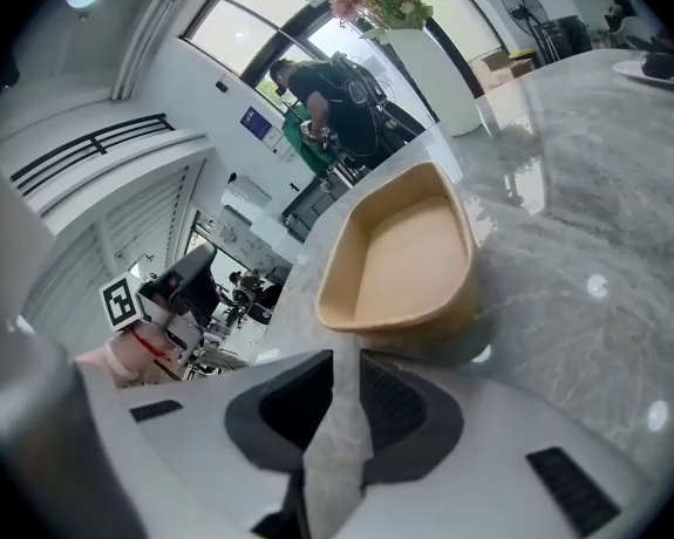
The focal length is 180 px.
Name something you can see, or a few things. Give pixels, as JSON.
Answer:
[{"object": "container", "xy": [406, 260]}]

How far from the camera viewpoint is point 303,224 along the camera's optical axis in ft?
8.194

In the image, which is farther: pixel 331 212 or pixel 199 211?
pixel 199 211

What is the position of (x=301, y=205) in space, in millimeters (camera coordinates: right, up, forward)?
(-482, 864, 2307)

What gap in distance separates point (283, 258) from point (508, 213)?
10.250ft

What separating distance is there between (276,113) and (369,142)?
6.072ft

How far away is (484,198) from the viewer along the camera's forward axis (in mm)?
121

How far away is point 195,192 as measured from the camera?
263.5 cm

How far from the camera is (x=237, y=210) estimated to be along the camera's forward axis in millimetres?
2512

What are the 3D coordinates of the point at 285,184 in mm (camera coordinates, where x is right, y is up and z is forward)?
(-806, 1306, 2533)

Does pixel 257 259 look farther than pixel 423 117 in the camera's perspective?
Yes

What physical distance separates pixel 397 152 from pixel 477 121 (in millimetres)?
218

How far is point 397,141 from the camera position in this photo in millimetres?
979

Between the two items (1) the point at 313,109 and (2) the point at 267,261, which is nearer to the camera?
(1) the point at 313,109

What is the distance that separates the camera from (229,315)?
4415mm

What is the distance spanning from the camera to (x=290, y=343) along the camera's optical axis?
260 mm

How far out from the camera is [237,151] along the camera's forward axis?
7.141 feet

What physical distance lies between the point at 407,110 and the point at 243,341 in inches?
207.42
